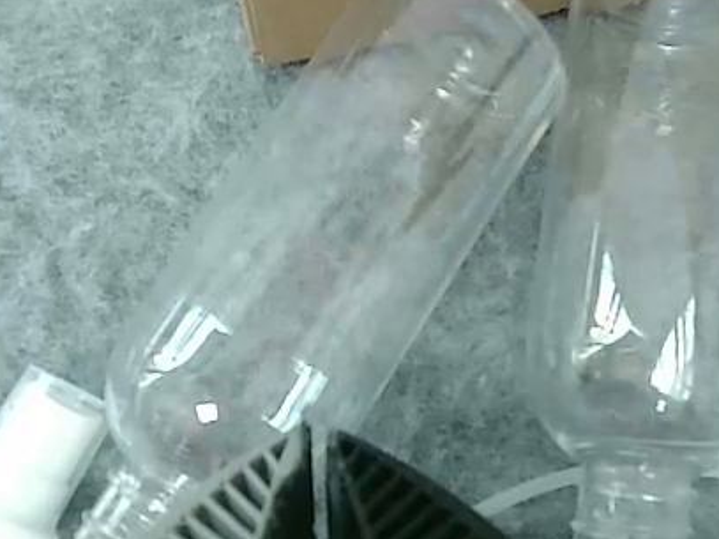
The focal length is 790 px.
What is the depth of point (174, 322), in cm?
16.1
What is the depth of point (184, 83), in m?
0.187
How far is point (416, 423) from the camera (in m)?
0.164
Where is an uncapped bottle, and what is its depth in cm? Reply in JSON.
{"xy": [333, 242], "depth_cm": 16.5}
